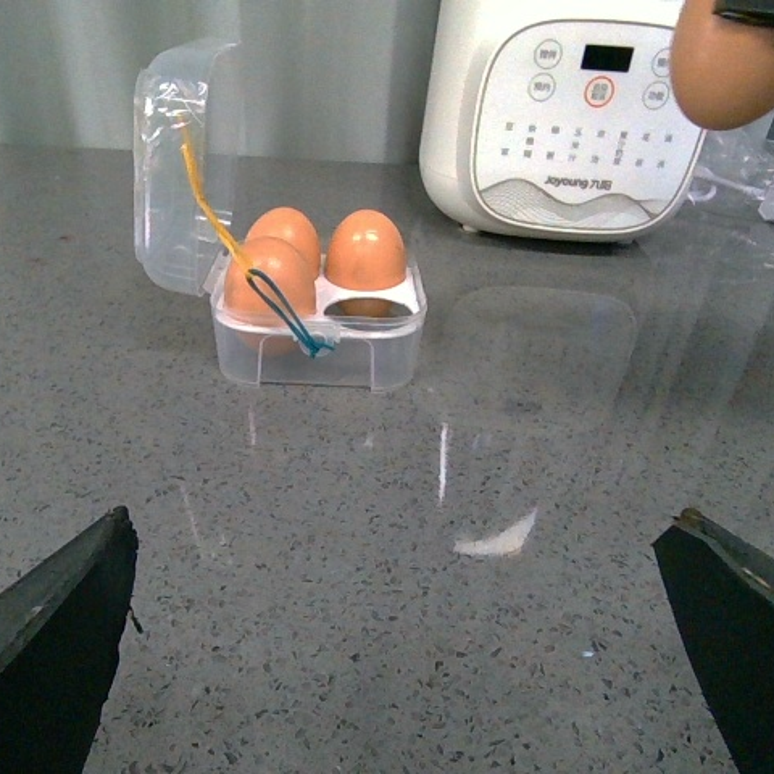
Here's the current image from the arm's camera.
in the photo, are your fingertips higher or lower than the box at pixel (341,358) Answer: lower
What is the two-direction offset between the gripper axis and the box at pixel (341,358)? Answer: 0.008 metres to the left, 0.062 metres down
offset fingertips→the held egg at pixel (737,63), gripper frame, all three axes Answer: 0.103 metres to the right, 0.061 metres up, 0.125 metres forward
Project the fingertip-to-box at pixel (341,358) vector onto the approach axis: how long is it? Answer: approx. 0.184 metres
